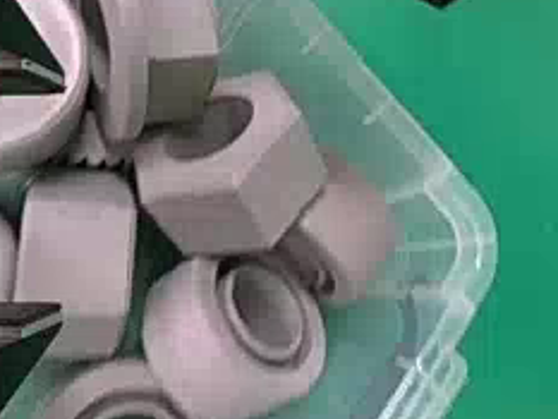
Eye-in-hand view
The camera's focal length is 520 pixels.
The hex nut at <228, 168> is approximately 3.4 inches in width.
